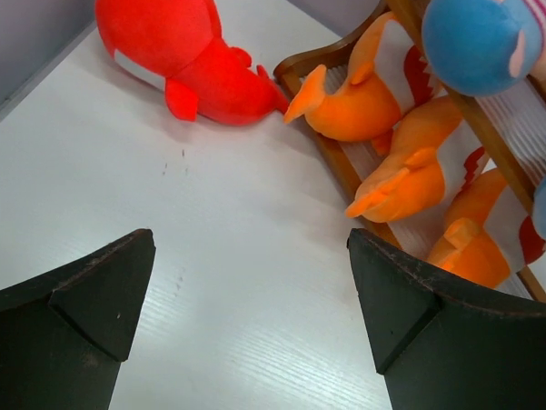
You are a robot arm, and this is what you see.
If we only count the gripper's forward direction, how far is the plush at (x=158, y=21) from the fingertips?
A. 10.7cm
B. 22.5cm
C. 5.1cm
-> B. 22.5cm
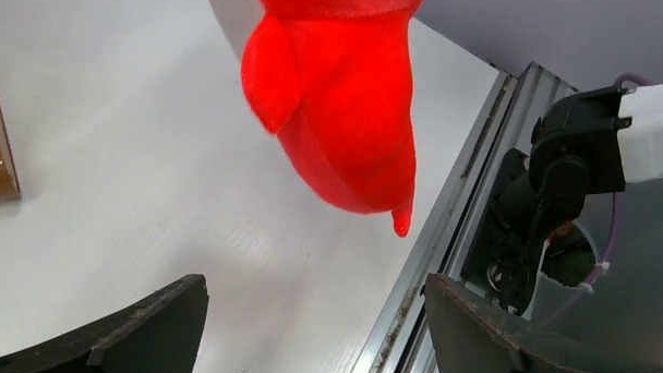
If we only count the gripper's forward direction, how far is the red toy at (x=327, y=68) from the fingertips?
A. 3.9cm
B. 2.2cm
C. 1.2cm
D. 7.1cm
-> D. 7.1cm
